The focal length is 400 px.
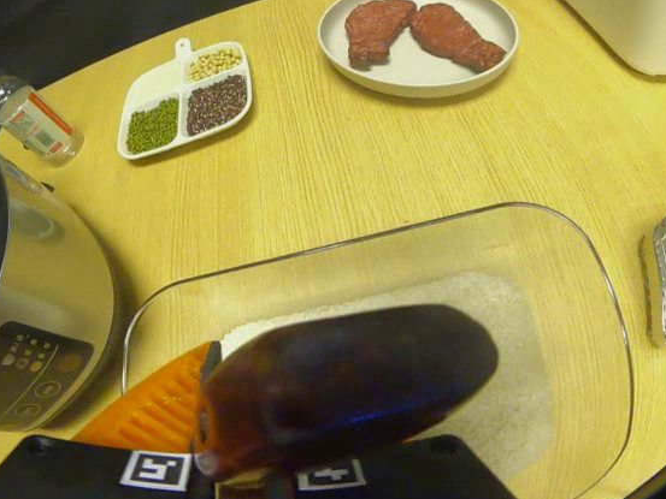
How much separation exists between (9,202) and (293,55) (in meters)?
0.349

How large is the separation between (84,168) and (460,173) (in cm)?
41.5

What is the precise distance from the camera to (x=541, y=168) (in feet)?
0.903

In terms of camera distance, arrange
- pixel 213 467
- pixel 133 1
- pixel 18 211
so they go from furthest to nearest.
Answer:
1. pixel 133 1
2. pixel 18 211
3. pixel 213 467

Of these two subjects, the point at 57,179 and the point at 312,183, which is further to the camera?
the point at 57,179

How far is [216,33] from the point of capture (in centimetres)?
44.3

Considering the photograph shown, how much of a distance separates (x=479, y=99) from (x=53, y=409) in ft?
1.469

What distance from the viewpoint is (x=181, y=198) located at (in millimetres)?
336

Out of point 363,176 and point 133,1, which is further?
point 133,1

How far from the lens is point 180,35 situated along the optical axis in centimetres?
46.5

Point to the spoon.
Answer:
(341, 384)

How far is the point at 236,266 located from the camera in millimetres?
299

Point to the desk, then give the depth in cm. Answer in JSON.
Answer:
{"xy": [382, 156], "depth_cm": 31.2}

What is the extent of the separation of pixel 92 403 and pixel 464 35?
0.525 metres

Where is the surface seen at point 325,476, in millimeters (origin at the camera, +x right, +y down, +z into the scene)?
(3, 64, 79)

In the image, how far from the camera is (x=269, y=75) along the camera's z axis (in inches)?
15.03

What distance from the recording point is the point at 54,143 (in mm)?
360

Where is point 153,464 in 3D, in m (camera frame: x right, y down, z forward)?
(-0.038, 0.063, 0.073)

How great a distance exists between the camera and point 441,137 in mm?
307
